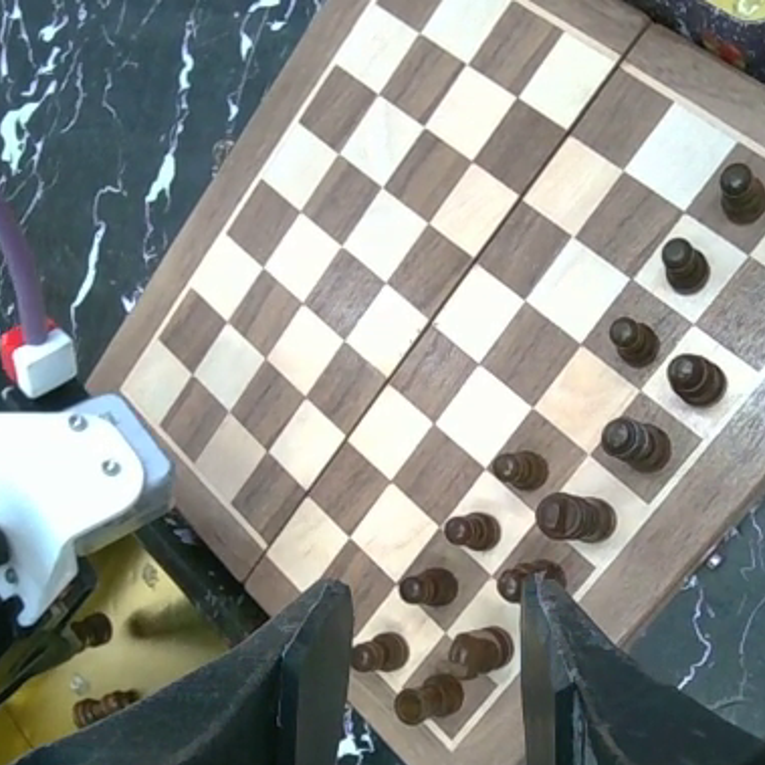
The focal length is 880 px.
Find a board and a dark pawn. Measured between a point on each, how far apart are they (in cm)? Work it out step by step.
Board: at (507, 378), depth ≈ 34.7 cm
Dark pawn: at (697, 378), depth ≈ 28.1 cm
Gap in the image plane ≈ 5.9 cm
Depth gap = 34.7 - 28.1 = 6.6 cm
Total distance = sqrt(gap in the image plane^2 + depth gap^2) = sqrt(5.9^2 + 6.6^2) = 8.9 cm
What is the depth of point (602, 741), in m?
0.077
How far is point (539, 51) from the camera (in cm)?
34.9
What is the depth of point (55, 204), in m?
0.493
